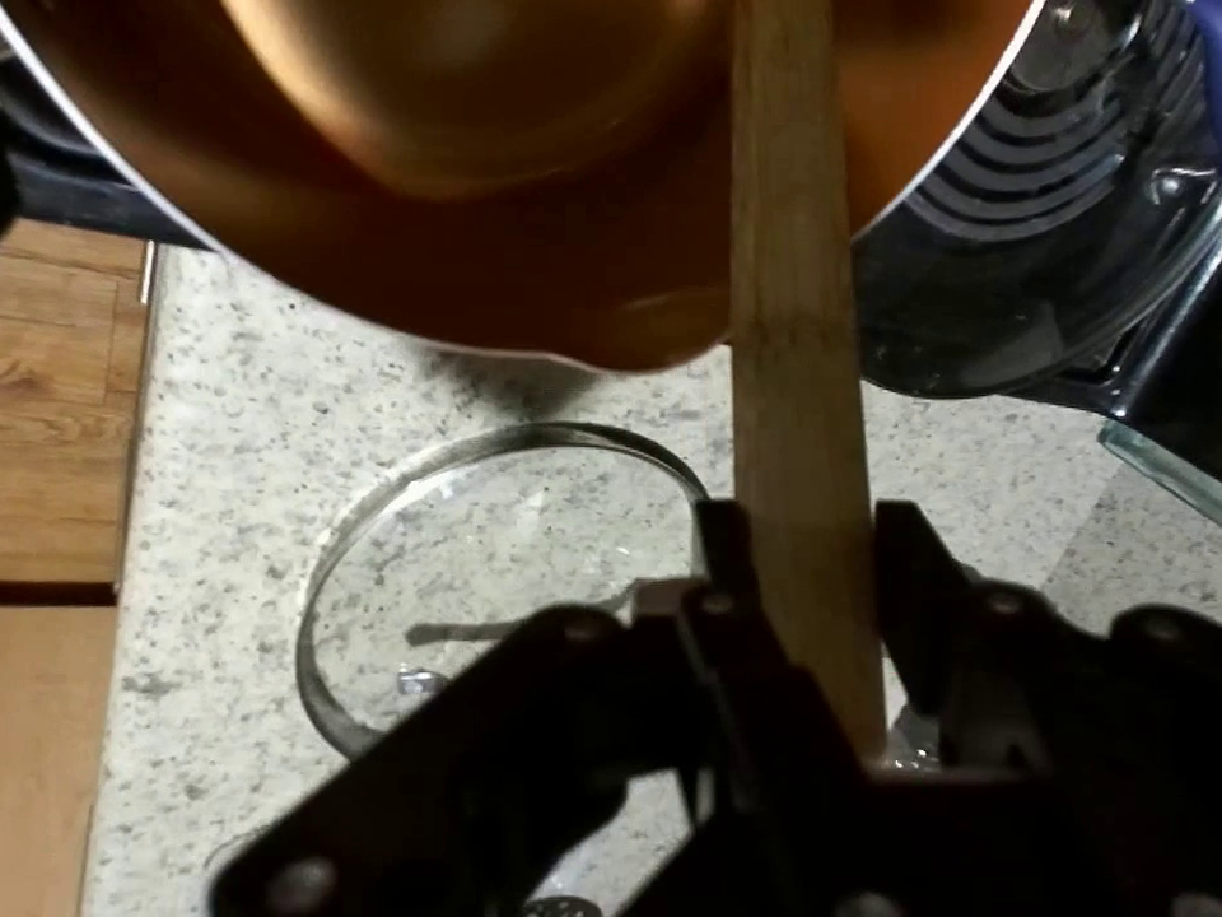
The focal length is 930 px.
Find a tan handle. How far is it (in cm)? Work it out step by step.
Location: (798, 412)
Edges: (733, 382), (858, 373)
Span in the image = √((858 − 733)² + (382 − 373)²) = 125 px
True span ≈ 2.3 cm
Depth = focal length × true span / span in the image = 930 × 2.3 / 125 = 17.1 cm
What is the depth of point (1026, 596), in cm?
12.9
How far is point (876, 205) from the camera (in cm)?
23.5
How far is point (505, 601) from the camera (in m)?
0.504
